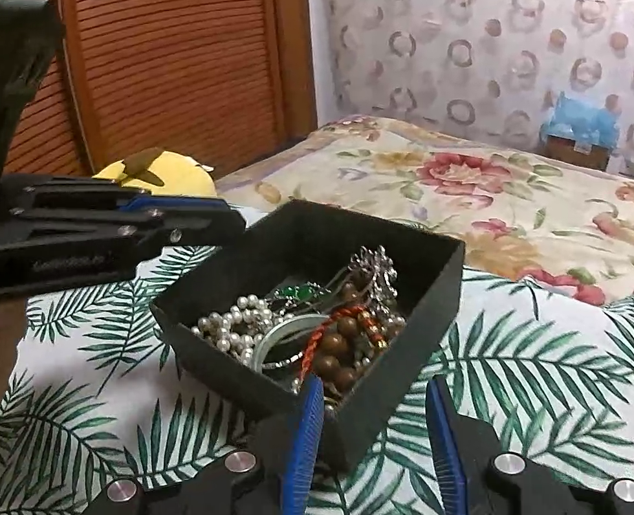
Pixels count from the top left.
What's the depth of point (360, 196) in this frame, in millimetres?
approximately 1002 mm

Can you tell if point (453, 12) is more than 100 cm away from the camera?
yes

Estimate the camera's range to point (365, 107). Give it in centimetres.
approximately 219.0 cm

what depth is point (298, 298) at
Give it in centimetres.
approximately 26.0 cm

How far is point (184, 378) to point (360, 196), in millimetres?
approximately 828 mm

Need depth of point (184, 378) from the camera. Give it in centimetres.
approximately 23.0 cm

